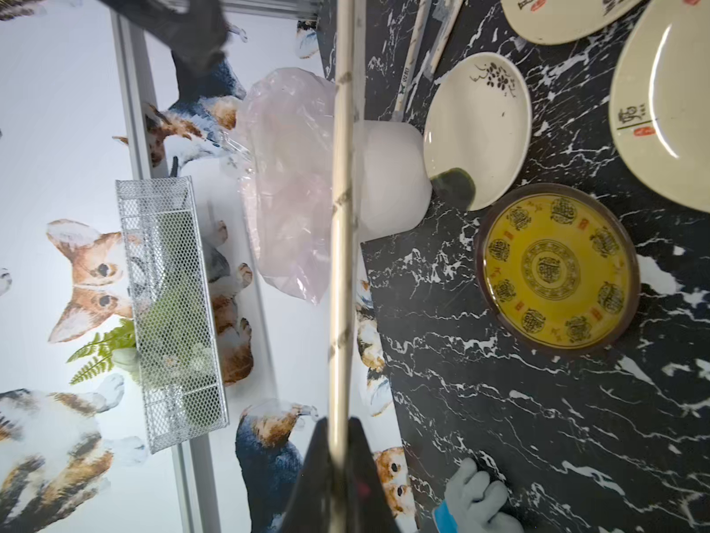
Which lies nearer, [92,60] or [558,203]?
[558,203]

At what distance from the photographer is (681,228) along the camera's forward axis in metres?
0.21

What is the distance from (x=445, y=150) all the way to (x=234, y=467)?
0.63m

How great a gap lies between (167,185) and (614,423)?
24.70 inches

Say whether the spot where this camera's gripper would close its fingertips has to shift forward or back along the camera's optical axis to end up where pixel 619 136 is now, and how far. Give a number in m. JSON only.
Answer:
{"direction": "forward", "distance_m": 0.120}

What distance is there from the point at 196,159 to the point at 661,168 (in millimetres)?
692

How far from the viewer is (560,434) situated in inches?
12.36

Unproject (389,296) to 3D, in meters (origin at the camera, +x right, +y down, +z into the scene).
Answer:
(0.066, 0.056, 0.598)

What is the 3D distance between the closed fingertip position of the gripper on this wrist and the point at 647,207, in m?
0.26

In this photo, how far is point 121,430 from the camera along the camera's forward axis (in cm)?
50.8

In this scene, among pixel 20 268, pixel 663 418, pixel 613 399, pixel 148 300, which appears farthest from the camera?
pixel 20 268

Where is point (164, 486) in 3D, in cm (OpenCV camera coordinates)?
(-33.7, 36.3, 51.9)

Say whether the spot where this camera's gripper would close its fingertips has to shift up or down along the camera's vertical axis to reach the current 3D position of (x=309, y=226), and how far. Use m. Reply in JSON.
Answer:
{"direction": "up", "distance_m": 0.091}

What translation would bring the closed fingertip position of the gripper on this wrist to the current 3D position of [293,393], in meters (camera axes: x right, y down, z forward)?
(-0.128, 0.200, 0.528)

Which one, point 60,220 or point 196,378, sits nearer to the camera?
point 196,378

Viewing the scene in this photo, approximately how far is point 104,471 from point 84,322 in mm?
238

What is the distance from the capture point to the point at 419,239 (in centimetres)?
47.6

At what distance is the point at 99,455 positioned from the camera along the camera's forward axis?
0.49 metres

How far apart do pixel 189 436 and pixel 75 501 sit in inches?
9.68

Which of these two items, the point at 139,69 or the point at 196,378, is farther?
the point at 139,69

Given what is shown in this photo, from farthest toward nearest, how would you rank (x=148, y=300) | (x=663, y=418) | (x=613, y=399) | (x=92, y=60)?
1. (x=92, y=60)
2. (x=148, y=300)
3. (x=613, y=399)
4. (x=663, y=418)

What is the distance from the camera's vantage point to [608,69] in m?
0.23

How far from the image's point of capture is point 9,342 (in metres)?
0.47

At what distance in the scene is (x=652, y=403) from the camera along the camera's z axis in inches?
9.48

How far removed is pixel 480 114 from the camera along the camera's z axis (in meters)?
0.33

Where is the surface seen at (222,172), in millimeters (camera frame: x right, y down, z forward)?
(-289, -191, 630)

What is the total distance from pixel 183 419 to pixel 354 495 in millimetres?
478
